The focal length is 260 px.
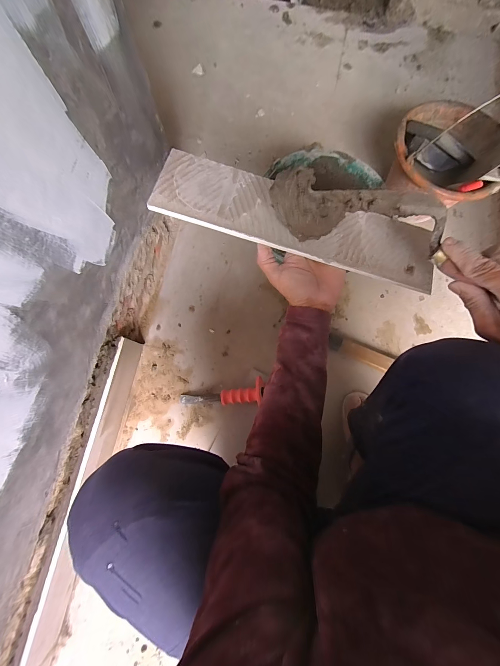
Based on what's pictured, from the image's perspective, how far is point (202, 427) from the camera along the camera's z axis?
58.6 cm

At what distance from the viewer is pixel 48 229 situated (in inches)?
11.56

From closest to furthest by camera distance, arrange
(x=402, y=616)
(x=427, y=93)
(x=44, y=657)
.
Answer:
(x=402, y=616) < (x=44, y=657) < (x=427, y=93)

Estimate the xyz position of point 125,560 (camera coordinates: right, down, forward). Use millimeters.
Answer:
(-103, 188, 213)

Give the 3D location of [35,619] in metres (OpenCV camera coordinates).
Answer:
(-0.347, 0.464, 0.418)

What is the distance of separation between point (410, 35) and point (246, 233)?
1.037 meters

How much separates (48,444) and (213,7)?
4.211 feet

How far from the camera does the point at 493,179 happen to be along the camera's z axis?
0.537 metres

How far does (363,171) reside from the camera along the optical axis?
0.527m

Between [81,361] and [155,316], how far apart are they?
0.826ft

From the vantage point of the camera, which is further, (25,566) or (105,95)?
(25,566)

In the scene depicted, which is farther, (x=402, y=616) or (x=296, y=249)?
(x=296, y=249)

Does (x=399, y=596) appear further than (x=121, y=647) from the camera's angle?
No

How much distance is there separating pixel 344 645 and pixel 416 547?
104 millimetres

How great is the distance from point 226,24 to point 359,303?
3.132 ft

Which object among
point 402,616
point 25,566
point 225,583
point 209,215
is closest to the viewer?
point 402,616

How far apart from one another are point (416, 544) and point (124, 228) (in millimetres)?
549

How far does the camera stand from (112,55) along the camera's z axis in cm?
32.8

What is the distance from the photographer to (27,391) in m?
0.313

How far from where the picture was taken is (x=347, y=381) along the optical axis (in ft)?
1.984

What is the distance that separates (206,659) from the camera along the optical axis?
0.157 meters

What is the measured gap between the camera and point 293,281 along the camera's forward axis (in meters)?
0.323

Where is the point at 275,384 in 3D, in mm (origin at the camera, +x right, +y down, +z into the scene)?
(32, 66, 329)
